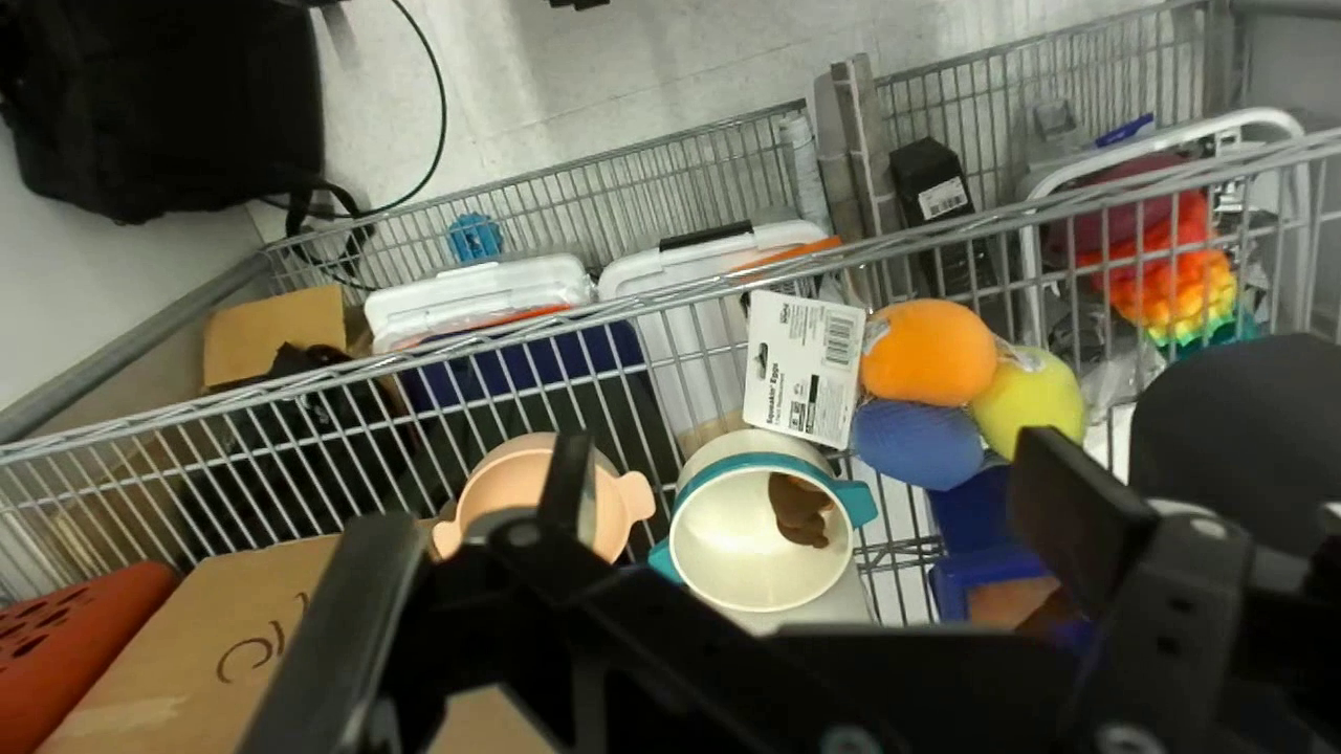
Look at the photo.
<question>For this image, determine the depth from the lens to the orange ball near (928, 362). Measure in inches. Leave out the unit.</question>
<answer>18.0</answer>
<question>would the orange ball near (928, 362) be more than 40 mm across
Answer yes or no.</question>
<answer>yes</answer>
